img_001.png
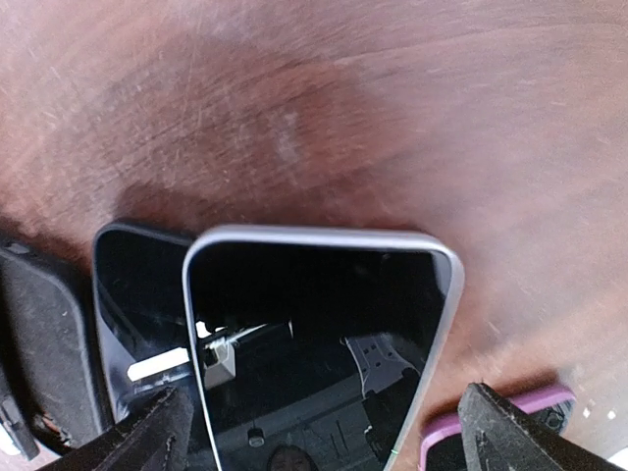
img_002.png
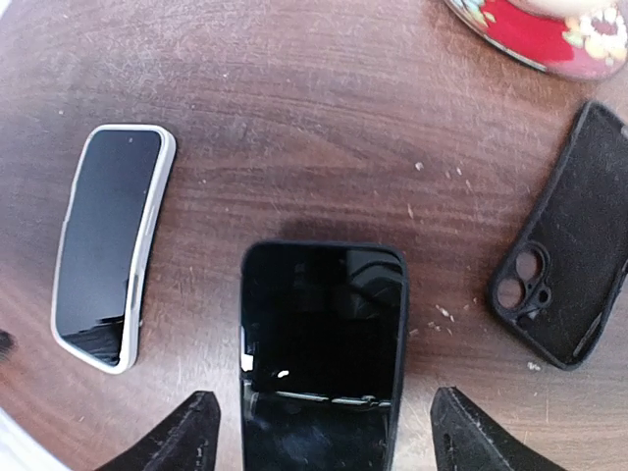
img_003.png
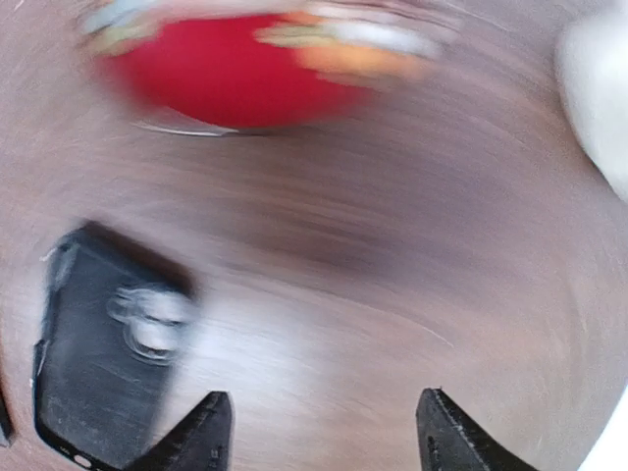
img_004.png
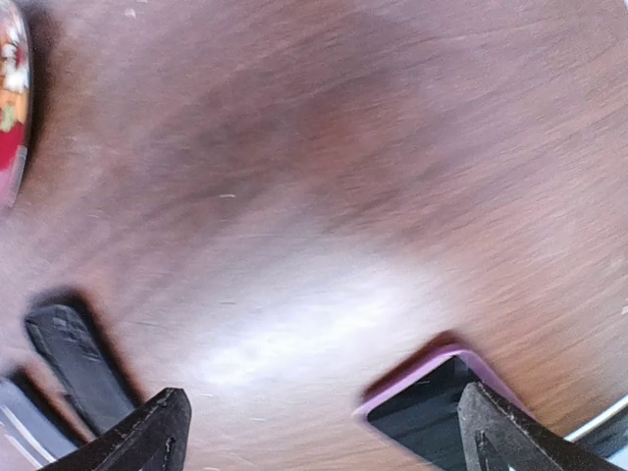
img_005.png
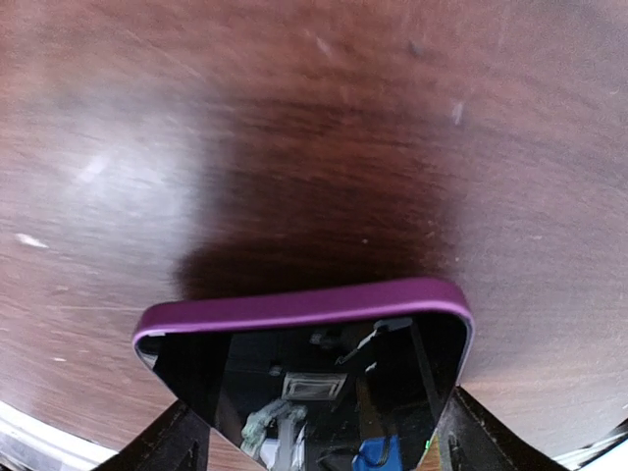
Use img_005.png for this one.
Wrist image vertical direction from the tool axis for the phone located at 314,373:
up
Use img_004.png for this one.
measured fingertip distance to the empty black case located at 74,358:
19.4 cm
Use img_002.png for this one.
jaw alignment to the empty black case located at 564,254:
right 12.8 cm; up 1.9 cm
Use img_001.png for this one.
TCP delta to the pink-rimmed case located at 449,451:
right 5.2 cm; down 3.8 cm; forward 0.1 cm
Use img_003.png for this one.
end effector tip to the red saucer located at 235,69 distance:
12.6 cm
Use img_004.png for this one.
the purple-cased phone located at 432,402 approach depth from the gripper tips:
4.9 cm
